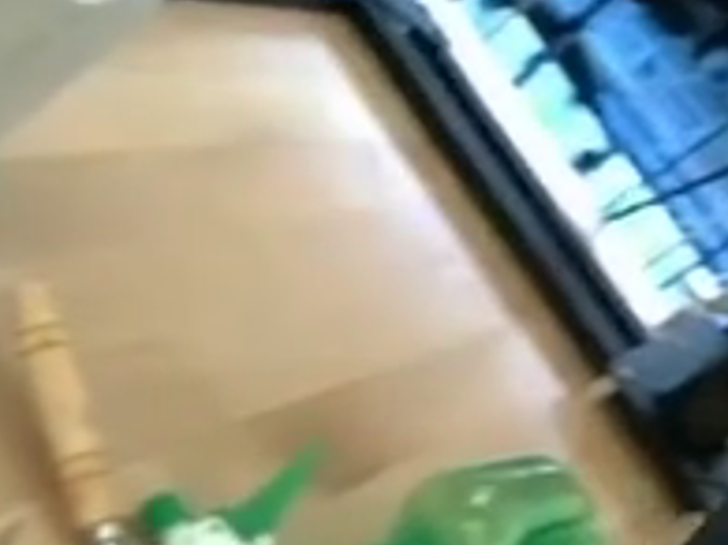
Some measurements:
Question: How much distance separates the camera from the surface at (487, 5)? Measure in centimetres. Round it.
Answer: 322 cm, roughly.

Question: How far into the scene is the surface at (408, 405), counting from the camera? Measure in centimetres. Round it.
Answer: Estimated at 62 cm.

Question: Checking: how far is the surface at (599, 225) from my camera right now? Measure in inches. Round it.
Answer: 36 in, roughly.

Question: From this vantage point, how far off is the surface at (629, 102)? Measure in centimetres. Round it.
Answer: Depth: 327 cm.

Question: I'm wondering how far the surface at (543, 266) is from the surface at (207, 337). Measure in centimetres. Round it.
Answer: It's about 30 cm.

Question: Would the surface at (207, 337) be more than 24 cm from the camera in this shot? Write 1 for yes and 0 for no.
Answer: 1

